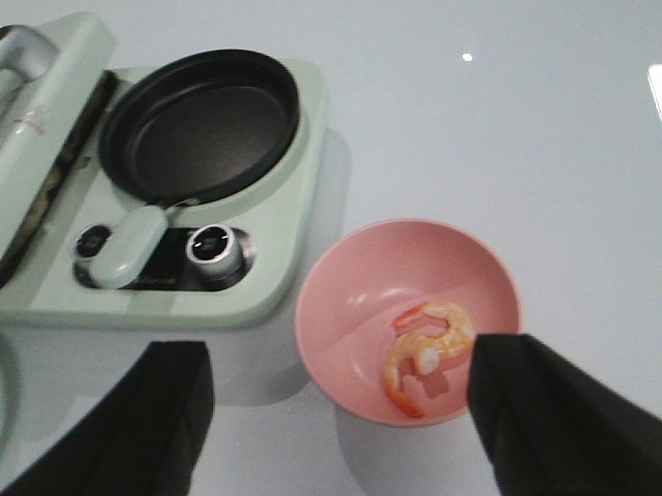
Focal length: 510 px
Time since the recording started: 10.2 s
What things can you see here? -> I can see a pink bowl, a toy shrimp, a black pan, a pale green toy stove and dark gripper fingers.
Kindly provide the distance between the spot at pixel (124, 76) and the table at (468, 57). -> About 13.2 in
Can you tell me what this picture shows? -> A pink bowl holding a toy shrimp sits on a white surface beside a pale green toy stove with a black pan on it, with dark gripper fingers at the bottom edge.
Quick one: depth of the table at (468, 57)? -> About 20.2 in
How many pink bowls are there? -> There is one pink bowl.
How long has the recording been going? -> 10.2 seconds
